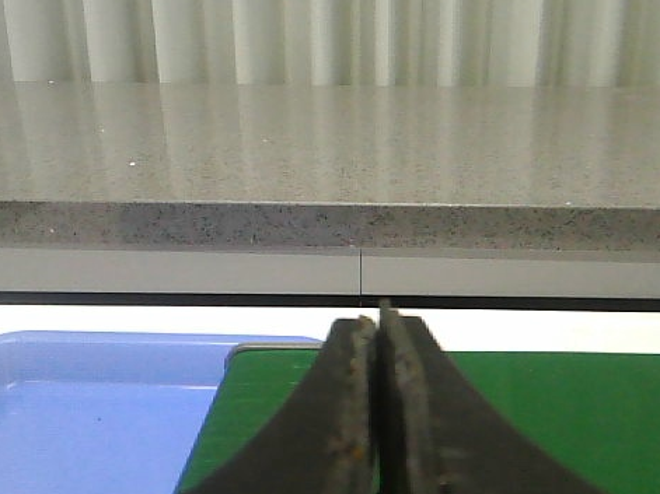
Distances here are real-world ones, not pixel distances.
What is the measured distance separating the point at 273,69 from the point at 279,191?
58.1 centimetres

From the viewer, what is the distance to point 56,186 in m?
0.623

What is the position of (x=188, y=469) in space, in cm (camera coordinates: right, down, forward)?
(-6.3, 9.9, 32.0)

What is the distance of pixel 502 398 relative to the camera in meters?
0.357

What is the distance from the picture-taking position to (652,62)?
1.037 meters

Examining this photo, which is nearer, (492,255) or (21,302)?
(492,255)

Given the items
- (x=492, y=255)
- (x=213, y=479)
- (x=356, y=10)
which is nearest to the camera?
(x=213, y=479)

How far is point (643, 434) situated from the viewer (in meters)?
0.326

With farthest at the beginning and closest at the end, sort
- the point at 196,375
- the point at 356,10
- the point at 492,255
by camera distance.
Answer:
1. the point at 356,10
2. the point at 492,255
3. the point at 196,375

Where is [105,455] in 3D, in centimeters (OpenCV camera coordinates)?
(-13.3, 12.4, 43.1)

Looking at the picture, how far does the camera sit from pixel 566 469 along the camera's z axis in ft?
0.235

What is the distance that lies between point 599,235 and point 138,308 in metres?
0.394

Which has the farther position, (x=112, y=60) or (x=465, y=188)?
(x=112, y=60)

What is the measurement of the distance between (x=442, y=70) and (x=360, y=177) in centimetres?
52.5

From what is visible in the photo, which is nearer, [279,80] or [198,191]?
[198,191]

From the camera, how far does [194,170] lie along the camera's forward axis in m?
0.667

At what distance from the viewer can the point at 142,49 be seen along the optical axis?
1.150 m

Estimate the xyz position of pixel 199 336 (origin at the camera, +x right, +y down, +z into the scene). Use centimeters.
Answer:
(-9.1, 6.3, 49.6)

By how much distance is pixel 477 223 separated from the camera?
560 millimetres

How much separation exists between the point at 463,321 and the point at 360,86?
0.649 metres

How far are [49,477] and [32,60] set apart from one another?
3.008 feet

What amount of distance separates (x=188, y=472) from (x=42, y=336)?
0.763 ft

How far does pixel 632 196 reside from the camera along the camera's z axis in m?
0.564
